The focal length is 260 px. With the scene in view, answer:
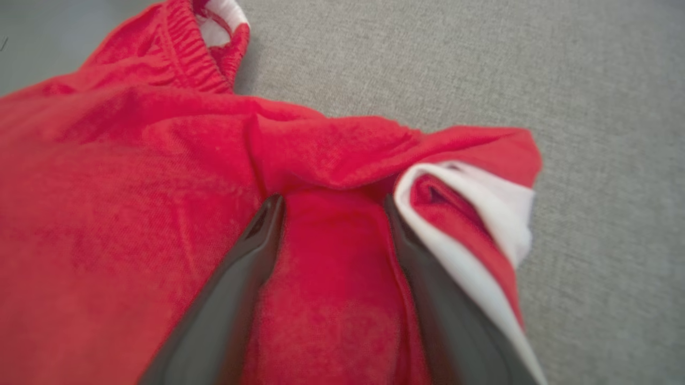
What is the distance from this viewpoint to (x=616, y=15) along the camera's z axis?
10.4cm

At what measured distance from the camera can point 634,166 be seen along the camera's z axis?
89 mm

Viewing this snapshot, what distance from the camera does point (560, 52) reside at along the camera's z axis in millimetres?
105

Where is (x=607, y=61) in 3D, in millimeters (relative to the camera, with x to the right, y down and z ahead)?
(107, -51, 99)

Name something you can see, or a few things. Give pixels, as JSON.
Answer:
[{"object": "garment", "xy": [134, 214]}, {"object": "white-lined hem", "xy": [480, 207]}]

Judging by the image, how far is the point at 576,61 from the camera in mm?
103

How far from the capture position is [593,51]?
0.330 ft

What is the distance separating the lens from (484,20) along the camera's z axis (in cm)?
11.6

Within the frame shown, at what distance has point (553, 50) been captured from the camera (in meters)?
0.11

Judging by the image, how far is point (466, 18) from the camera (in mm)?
118
